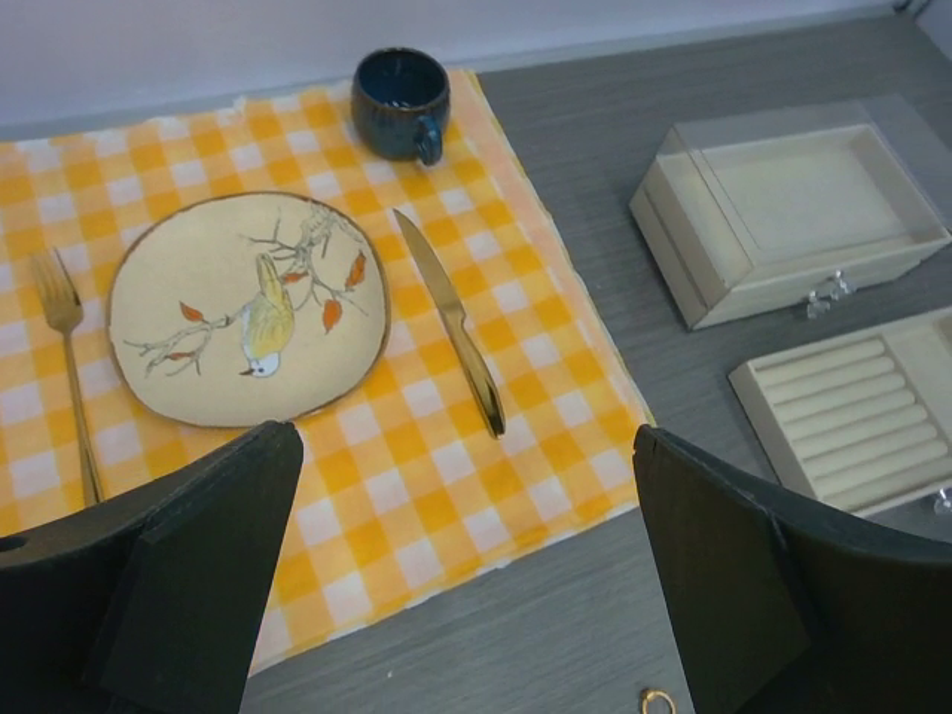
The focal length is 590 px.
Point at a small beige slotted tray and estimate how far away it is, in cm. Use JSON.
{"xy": [851, 409], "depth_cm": 46.3}
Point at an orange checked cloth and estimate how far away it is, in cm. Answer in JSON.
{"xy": [414, 505], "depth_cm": 39.5}
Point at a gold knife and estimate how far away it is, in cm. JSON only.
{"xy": [441, 289], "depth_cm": 46.9}
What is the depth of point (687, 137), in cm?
44.4
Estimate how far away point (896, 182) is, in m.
0.515
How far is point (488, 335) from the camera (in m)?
0.459
